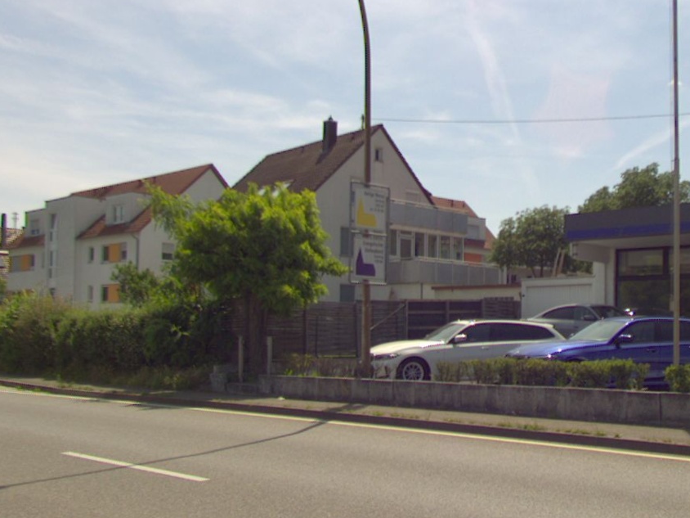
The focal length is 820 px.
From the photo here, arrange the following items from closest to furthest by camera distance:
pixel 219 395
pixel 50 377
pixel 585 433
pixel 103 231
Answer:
pixel 585 433 → pixel 219 395 → pixel 50 377 → pixel 103 231

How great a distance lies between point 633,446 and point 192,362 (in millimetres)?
12517

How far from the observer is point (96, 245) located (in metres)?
62.3

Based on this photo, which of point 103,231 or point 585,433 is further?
point 103,231

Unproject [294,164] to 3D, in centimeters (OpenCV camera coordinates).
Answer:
(-268, -516, 4718)

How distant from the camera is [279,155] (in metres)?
50.8

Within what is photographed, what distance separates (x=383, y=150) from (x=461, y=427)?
33483 millimetres

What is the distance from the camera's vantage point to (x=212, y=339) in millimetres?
19584

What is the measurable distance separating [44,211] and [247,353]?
52854 mm

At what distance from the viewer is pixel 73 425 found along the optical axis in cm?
1362

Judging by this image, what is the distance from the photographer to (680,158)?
37.0 feet

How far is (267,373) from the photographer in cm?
1911

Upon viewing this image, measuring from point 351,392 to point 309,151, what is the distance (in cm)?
3384

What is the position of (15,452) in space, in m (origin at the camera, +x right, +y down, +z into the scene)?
(-4.01, 2.33, 10.58)

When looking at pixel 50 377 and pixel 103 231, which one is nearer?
pixel 50 377

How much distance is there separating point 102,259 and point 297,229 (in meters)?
46.3

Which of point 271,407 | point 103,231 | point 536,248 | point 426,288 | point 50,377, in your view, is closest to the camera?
point 271,407

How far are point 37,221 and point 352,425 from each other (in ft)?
209

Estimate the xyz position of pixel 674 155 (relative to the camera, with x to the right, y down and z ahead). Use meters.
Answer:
(4.64, -1.42, 11.07)

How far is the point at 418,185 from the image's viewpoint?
44.8 metres

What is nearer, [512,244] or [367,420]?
[367,420]

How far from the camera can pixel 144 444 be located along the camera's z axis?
10.9 m

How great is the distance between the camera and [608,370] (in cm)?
1124
